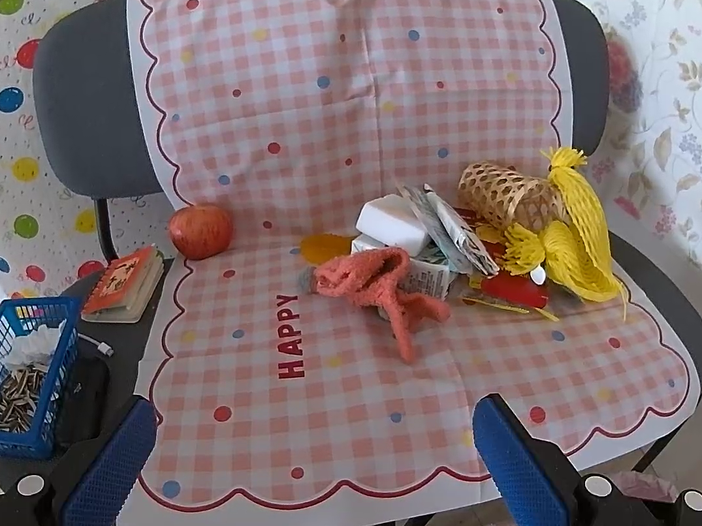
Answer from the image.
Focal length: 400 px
Query: How wide is the apple where the fingers would close on it? Answer in mm. Leave out the unit.
Result: 79
Query: Can you tell me which is farther away, the apple or the blue crate at (x=21, y=316)?
Result: apple
Query: Guess how far the small book is from the lens. Answer in mm. Leave out the unit.
Result: 405
